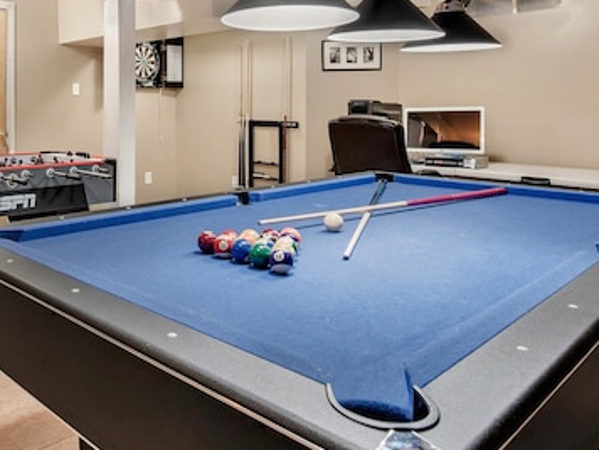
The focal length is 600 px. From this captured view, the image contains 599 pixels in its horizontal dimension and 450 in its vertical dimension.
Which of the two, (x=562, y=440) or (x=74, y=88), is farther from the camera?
(x=74, y=88)

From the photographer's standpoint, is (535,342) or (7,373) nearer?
(535,342)

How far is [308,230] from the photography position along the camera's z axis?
6.06 ft

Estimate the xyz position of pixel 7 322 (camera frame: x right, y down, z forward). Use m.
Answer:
(-0.60, 0.20, 1.22)

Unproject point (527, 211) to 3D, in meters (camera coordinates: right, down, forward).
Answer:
(0.81, -0.05, 2.16)

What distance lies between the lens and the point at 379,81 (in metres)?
5.27

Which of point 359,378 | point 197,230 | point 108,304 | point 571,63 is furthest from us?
point 571,63

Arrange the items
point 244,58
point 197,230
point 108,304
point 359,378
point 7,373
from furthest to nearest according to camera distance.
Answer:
point 244,58 → point 197,230 → point 7,373 → point 108,304 → point 359,378

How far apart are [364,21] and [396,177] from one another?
0.91 m

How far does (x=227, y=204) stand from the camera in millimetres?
2214

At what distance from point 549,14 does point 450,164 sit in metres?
1.34

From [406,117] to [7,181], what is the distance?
318 cm

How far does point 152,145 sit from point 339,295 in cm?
548

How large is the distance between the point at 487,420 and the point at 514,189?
2095mm

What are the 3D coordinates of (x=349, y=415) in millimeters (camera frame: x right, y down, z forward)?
(55, 213, 681)

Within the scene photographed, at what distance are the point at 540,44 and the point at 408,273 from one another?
12.6 feet

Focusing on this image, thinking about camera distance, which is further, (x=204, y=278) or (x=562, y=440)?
(x=204, y=278)

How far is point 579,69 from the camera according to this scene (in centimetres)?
434

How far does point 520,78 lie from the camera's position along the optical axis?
4.67m

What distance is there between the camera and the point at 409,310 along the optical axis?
3.61 ft

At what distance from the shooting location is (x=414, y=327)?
102 cm

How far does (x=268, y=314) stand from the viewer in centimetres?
107

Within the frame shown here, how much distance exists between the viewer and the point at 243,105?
18.3 feet
